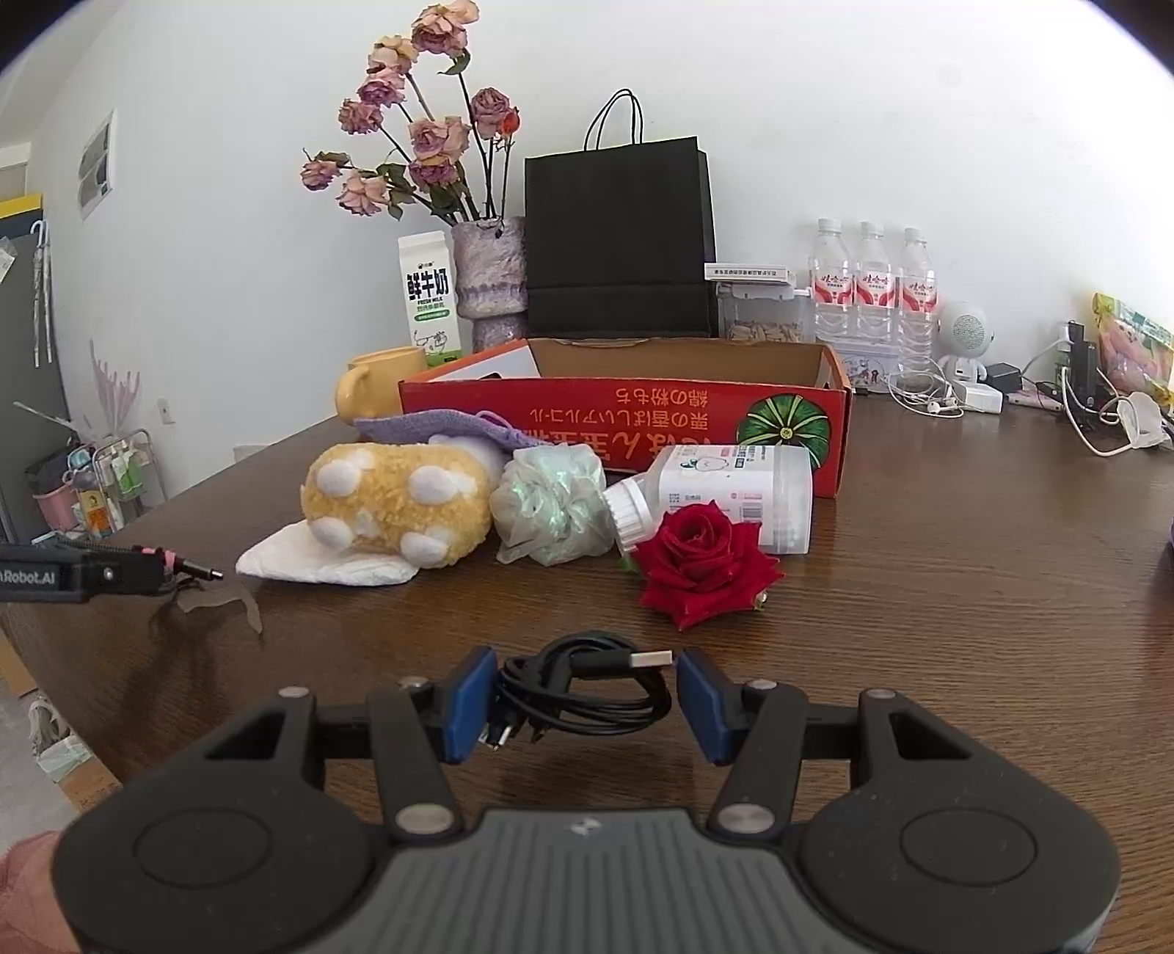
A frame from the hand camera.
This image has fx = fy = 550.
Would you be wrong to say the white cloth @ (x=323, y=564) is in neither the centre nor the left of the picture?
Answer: yes
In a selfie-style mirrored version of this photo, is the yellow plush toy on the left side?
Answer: no
